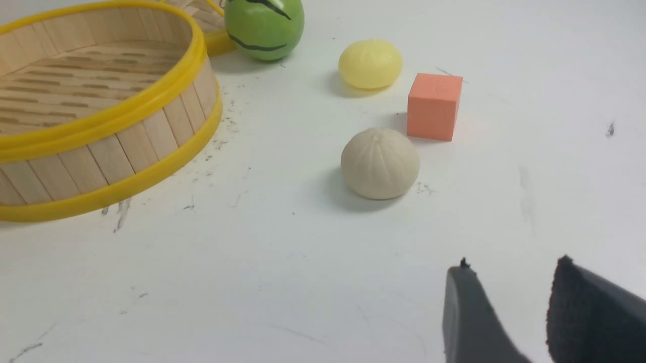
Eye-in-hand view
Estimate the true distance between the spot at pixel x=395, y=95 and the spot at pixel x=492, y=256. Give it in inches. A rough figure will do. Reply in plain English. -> The direct distance between the spot at pixel x=395, y=95 and the spot at pixel x=492, y=256 works out to 7 inches.
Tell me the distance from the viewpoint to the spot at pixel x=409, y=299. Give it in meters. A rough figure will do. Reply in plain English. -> The camera is separated from the spot at pixel x=409, y=299 by 0.25 meters.
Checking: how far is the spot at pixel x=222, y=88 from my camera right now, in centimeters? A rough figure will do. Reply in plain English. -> Measured from the camera, the spot at pixel x=222, y=88 is 44 centimeters away.
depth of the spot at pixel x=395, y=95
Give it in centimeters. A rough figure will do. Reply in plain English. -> The spot at pixel x=395, y=95 sits 40 centimeters from the camera.
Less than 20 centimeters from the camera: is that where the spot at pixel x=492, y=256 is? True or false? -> false
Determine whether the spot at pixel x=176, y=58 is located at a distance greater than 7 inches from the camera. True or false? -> true
